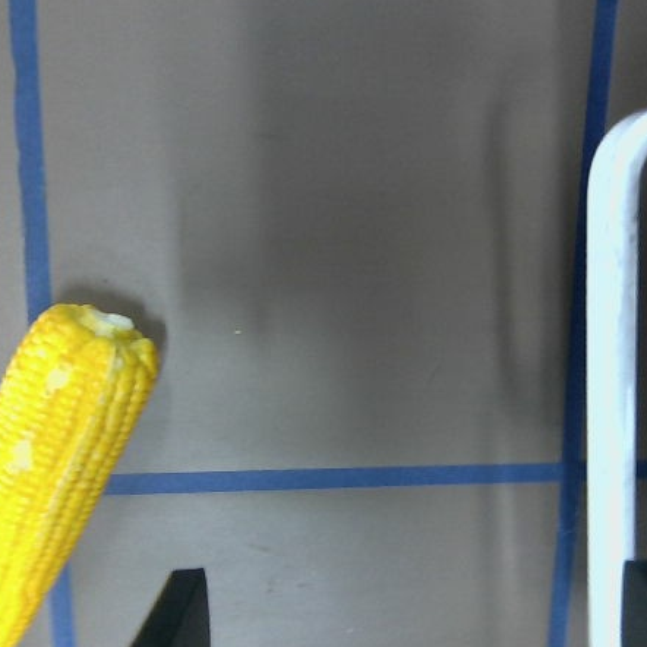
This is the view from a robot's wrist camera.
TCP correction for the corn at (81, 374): 11 centimeters left, then 3 centimeters up
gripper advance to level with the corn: 9 centimeters
